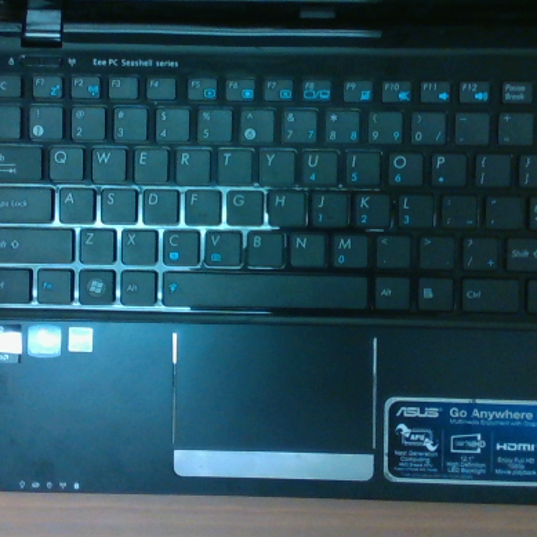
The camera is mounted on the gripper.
What gripper opening do I need for the touchpad at 275,402 (cm)? 7.9
From where this photo was taken, how far away is the touchpad at 275,402 (cm)? 33.4
Let me check the distance from the touchpad at 275,402 to the keyboard at 459,185. (in cm) 11.4
